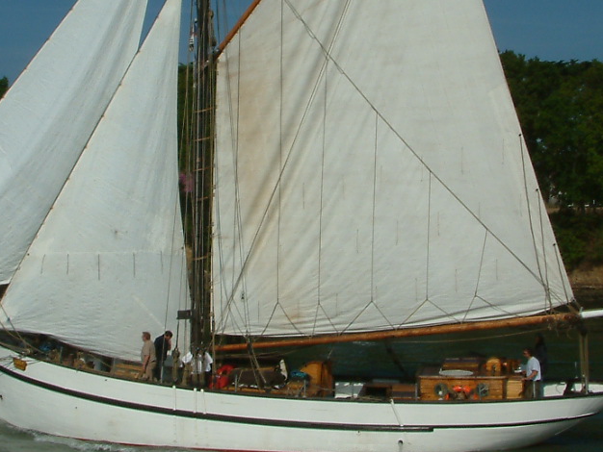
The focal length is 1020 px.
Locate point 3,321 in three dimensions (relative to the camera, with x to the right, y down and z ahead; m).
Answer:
(-6.14, 1.97, 21.22)

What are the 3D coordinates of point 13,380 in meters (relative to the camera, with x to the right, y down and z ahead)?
(-6.11, 3.27, 21.91)

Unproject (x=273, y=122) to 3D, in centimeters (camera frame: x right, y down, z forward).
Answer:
(-60, -220, 2160)

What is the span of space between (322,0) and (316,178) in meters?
3.72

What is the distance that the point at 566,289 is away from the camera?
849 inches

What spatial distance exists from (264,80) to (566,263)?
152 ft

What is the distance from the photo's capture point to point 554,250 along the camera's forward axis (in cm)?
2132

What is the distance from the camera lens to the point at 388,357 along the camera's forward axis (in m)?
36.7

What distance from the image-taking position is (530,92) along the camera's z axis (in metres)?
74.8

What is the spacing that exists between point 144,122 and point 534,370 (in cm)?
951

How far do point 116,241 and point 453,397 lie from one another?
760 centimetres

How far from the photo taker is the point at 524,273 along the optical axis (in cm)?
2131

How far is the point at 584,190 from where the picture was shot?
212 ft

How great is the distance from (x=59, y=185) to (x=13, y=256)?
5.66 ft

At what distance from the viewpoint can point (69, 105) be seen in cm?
2100

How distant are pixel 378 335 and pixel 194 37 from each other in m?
7.59

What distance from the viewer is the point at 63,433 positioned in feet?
71.6

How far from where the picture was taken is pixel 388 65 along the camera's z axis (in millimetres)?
21154
